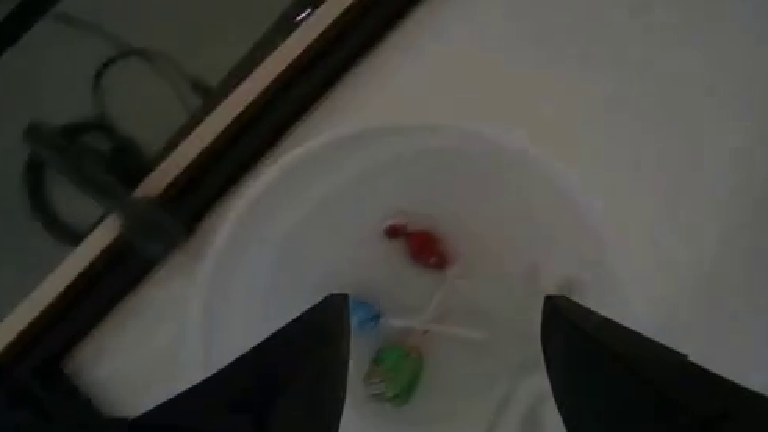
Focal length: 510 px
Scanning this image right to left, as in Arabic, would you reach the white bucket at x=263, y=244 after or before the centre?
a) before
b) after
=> b)
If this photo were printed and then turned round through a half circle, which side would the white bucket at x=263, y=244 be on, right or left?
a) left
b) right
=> b)
